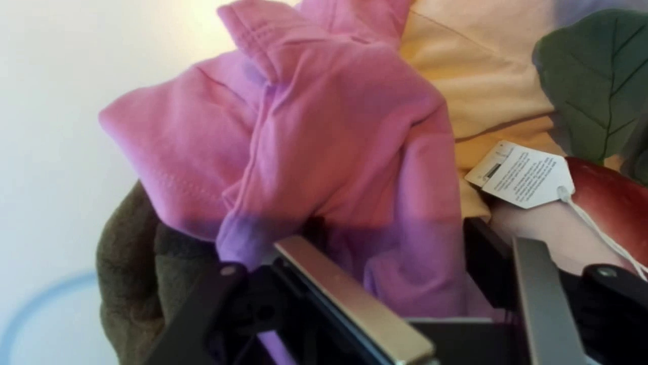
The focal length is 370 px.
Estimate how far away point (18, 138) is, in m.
0.191
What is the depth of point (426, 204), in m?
0.126
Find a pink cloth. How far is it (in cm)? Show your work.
Position in the image: (295, 132)
Edge pixels: (128, 158), (453, 158)
Size in pixels = 453 − 128 = 325 px
Physical size ≈ 11.0 cm
Depth = focal length × physical size ÷ size in pixels = 370 × 11.0 ÷ 325 = 12.5 cm
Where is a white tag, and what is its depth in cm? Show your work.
Position in the image: (520, 174)
Edge pixels: (478, 164), (574, 190)
Size in pixels = √((574 − 478)² + (190 − 164)²) = 99 px
Physical size ≈ 4.9 cm
Depth = focal length × physical size ÷ size in pixels = 370 × 4.9 ÷ 99 = 18.3 cm
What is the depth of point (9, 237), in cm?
19.8
